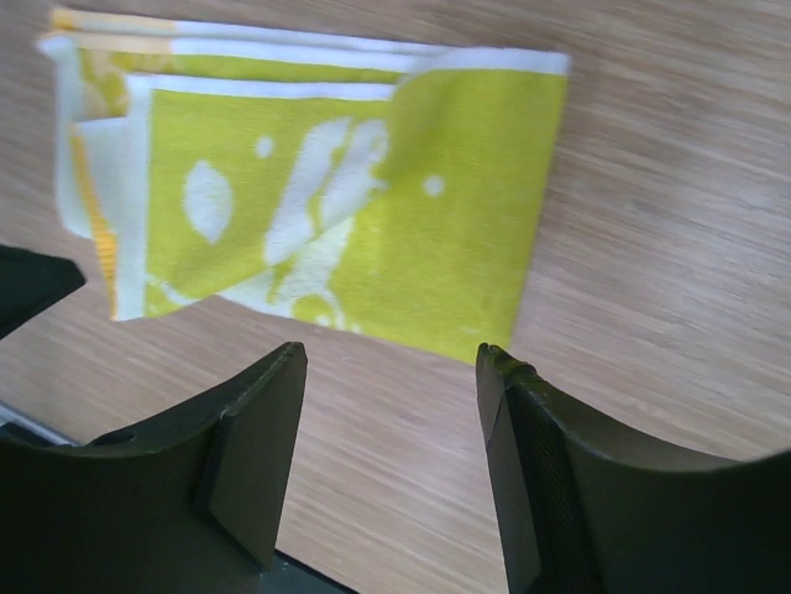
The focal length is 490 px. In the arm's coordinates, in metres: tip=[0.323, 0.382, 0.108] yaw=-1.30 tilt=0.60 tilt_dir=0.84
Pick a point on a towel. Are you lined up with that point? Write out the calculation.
Towel: at (355, 191)
Going straight down, the gripper lands at: (449, 279)
Offset right in the picture ≈ -0.043 m
Offset up in the picture ≈ 0.036 m
Picture right, in the arm's axes = (cos(yaw), sin(yaw)) = (cos(-1.30), sin(-1.30)) = (0.267, -0.964)
Picture up, in the arm's axes = (-sin(yaw), cos(yaw)) = (0.964, 0.267)
Move = offset right × picture right + offset up × picture up = -0.043 × (0.267, -0.964) + 0.036 × (0.964, 0.267) = (0.023, 0.051) m
Goal = tip + move = (0.323, 0.382) + (0.023, 0.051) = (0.346, 0.433) m
Distance to move = √(0.023² + 0.051²) = 0.056 m
Lined up (within 0.02 m)? 0.056 ≥ 0.02, so no
